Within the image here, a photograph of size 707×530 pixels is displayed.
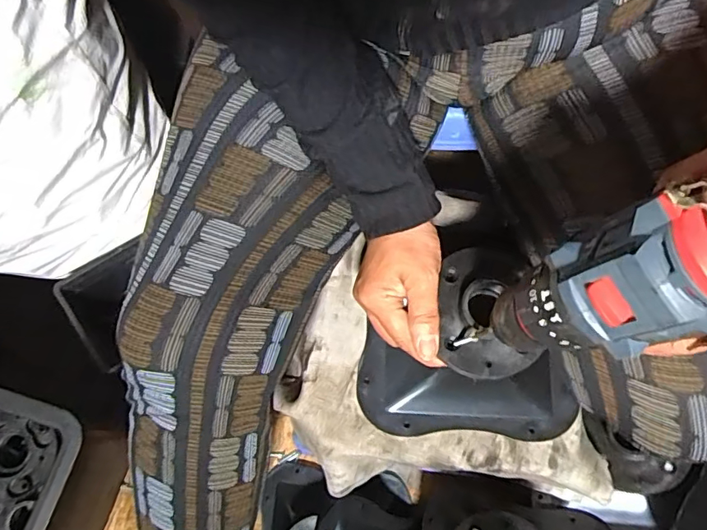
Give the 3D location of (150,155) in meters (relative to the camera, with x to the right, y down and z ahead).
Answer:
(-0.229, -0.123, 0.567)

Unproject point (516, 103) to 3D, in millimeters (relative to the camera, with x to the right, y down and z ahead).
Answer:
(130, -129, 404)

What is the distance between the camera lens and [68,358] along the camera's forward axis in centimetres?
62.8

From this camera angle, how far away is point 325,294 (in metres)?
0.44

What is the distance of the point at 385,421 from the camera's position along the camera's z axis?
1.374 ft

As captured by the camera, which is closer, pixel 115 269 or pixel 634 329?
pixel 634 329

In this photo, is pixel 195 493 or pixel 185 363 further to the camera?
pixel 195 493

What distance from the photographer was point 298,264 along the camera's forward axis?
1.275ft

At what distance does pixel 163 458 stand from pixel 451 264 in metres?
0.27

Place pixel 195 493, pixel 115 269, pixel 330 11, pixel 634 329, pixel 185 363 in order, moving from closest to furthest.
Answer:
pixel 634 329
pixel 330 11
pixel 185 363
pixel 195 493
pixel 115 269

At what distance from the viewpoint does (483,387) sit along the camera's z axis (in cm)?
40.8

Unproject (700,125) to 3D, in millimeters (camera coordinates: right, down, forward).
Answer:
(236, -95, 347)

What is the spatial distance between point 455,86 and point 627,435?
299 mm

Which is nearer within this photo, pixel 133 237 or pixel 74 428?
pixel 74 428

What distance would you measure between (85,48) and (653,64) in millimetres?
460

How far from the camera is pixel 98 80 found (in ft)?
1.52

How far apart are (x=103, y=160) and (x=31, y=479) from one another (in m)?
0.34

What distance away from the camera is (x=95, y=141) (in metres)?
0.49

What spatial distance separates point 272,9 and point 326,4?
0.111 ft

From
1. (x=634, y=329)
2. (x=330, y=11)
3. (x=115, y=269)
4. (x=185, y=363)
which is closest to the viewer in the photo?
(x=634, y=329)

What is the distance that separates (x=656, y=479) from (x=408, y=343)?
0.28 m

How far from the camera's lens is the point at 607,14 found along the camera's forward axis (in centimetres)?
33.6

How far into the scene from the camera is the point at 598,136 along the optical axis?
0.36 meters
